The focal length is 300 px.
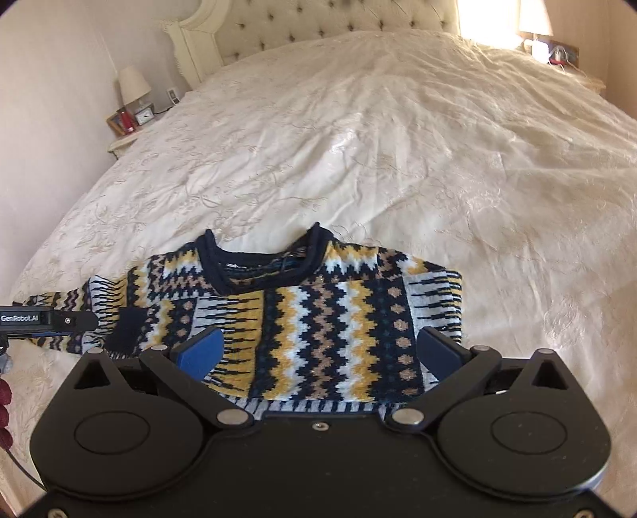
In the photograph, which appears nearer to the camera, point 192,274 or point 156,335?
point 156,335

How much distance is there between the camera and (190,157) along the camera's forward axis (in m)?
0.636

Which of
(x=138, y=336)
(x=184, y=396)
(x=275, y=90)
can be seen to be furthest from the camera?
(x=275, y=90)

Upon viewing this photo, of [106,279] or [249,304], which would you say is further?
[106,279]

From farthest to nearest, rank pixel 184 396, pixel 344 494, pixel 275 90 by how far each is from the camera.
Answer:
pixel 275 90 > pixel 184 396 > pixel 344 494

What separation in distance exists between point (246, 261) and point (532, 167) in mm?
421

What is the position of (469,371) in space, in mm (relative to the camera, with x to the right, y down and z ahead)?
(42, 31, 72)

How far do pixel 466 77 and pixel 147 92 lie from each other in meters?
1.750

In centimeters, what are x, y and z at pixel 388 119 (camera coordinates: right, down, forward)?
(14.0, -29.9, 56.6)

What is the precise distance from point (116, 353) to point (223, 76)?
1289 mm

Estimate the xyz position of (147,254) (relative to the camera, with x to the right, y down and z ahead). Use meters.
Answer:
(-0.274, -0.012, 0.409)

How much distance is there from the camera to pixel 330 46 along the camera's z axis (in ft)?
3.407

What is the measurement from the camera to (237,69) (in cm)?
112.7

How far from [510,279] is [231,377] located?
286 millimetres

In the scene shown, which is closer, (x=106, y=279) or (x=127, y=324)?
(x=127, y=324)

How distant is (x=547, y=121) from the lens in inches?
16.91

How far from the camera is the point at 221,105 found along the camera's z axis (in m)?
0.903

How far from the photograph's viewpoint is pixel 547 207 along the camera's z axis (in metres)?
0.272

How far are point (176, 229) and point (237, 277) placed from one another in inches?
6.84

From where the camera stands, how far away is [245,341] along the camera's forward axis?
277 mm

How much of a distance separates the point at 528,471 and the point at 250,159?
23.60 inches

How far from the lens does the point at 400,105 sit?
2.022 feet

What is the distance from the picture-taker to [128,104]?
1371mm
